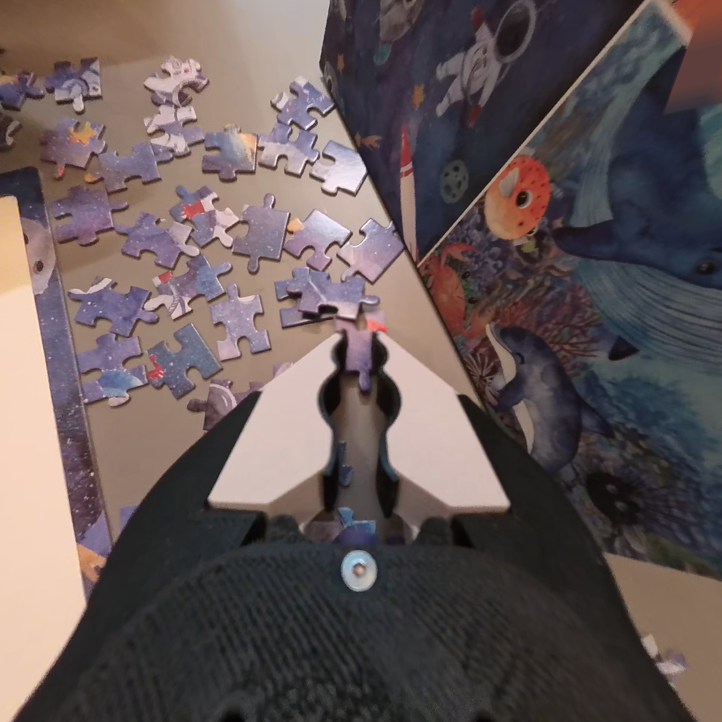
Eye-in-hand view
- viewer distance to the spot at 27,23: 20 centimeters.
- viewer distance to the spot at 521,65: 10 centimeters.
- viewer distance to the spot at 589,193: 9 centimeters.
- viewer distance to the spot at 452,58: 12 centimeters.
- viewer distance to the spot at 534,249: 11 centimeters.
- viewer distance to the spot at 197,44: 20 centimeters.
